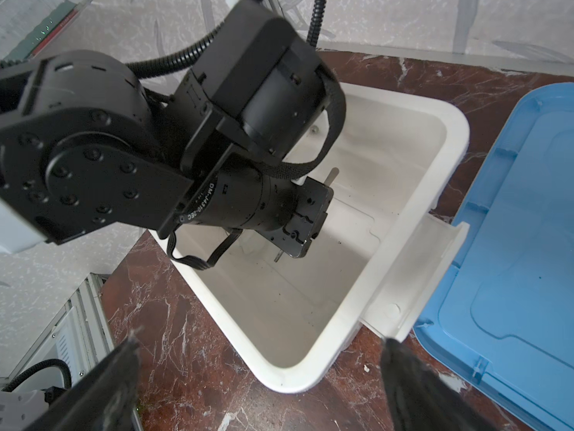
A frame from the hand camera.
Prompt: If the gripper's lateral error is its position minus the blue lid's, with rightward positive in the camera view, is that error positive or negative?
Response: negative

Prompt: Is the right half of the image free of the blue lid?
Response: no

